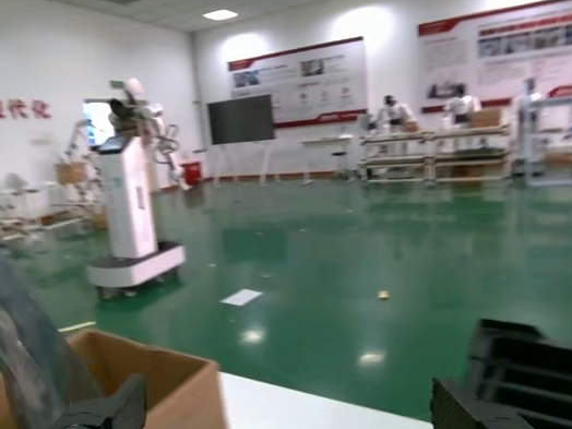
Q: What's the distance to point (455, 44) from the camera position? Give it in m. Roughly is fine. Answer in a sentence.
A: Point (455, 44) appears at a camera distance of 5.9 meters.
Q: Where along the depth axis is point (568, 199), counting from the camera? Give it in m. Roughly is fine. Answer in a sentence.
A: Along the camera's viewing axis, point (568, 199) is 4.6 meters out.
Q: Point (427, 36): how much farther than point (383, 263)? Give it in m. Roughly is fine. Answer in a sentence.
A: The extra depth of point (427, 36) over point (383, 263) is 2.8 meters.
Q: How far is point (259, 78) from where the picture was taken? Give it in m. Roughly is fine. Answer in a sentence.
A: The camera is separated from point (259, 78) by 7.1 meters.
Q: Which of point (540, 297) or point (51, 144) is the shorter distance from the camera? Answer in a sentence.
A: In the depth comparison of point (540, 297) and point (51, 144), the closer one is point (540, 297).
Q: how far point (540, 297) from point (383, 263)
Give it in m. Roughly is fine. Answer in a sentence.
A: The estimated distance from point (383, 263) to point (540, 297) is 1.1 meters.
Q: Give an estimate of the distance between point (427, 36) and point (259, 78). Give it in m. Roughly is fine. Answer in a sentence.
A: Taking depth into account, point (427, 36) and point (259, 78) are 2.7 meters apart.
